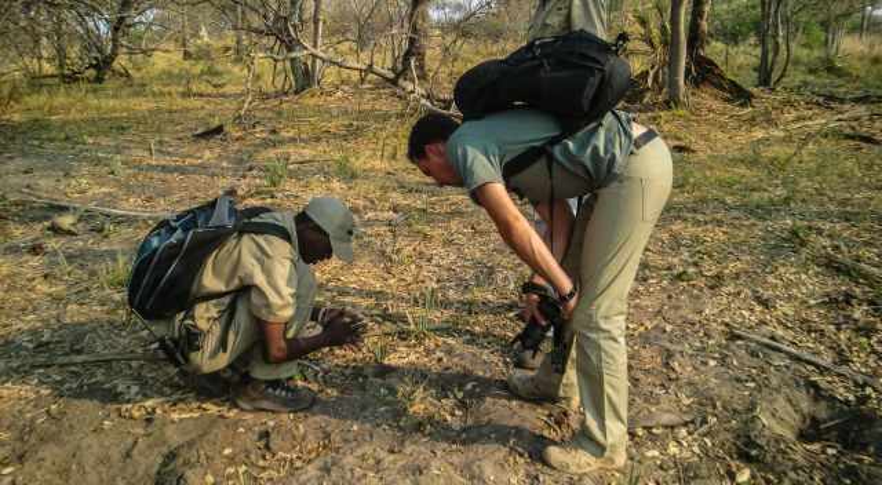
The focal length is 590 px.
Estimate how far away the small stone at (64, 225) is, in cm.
415.2
